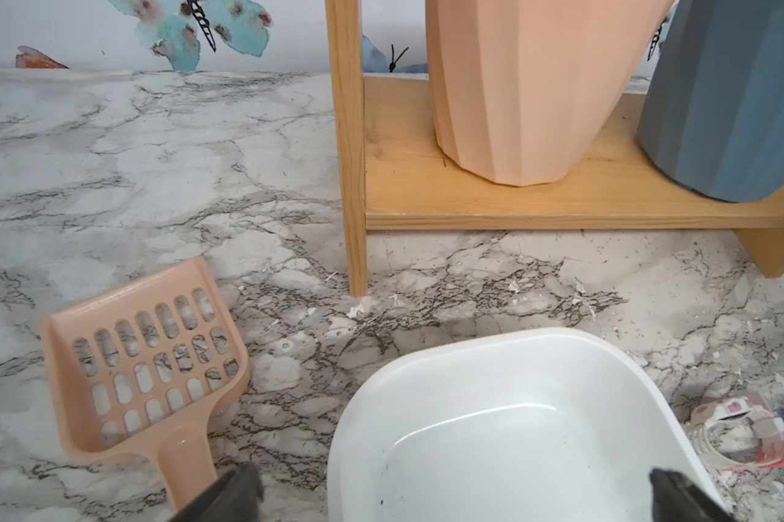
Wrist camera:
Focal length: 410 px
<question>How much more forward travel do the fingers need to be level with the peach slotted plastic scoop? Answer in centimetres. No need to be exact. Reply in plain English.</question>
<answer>It's 13 cm.</answer>
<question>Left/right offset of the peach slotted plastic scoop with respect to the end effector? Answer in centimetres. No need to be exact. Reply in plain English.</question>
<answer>18 cm left, roughly.</answer>
